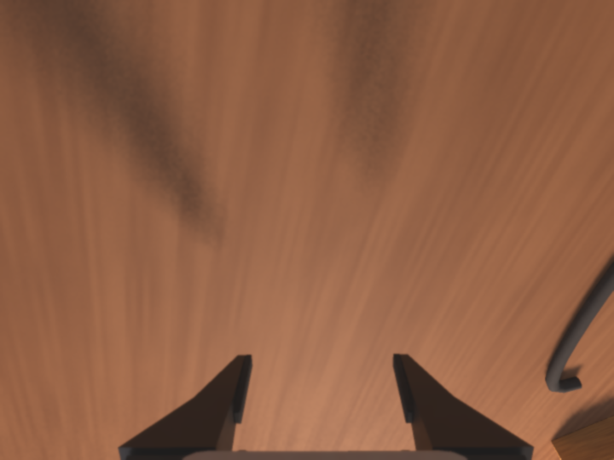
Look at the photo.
Find the depth of the block seen at (587, 442).
26 centimeters

what is distance of point (220, 208) to the camera
14 centimeters

If you stretched a string from the block seen at (587, 442) straight to point (527, 106), how long would it be?
22 centimeters

How far back from the lens is point (174, 247)?
14 centimeters

